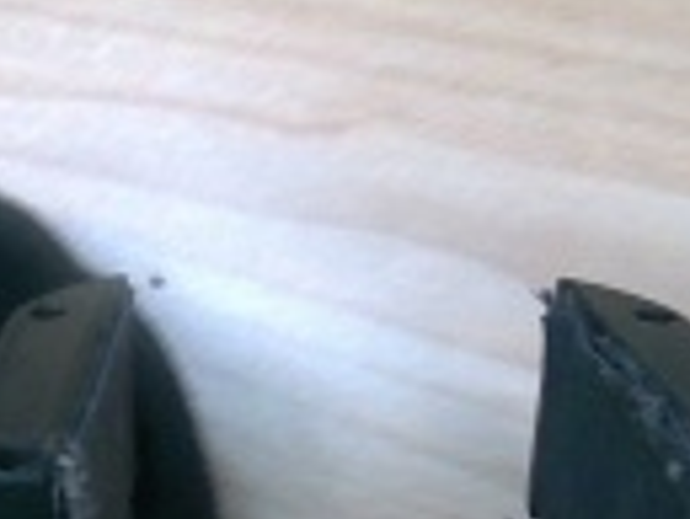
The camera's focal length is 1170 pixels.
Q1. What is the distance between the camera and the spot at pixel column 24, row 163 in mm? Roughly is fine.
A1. 183

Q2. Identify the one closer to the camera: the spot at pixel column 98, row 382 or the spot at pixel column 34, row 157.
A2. spot at pixel column 98, row 382

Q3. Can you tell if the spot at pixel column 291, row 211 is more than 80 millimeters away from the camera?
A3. Yes.

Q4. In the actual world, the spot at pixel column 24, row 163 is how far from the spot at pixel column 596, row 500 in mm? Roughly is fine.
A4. 120

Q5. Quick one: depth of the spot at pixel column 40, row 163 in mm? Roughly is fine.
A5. 183

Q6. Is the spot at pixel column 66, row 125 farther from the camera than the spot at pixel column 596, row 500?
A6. Yes.

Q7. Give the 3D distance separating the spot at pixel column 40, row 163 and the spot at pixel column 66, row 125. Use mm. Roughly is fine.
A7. 8

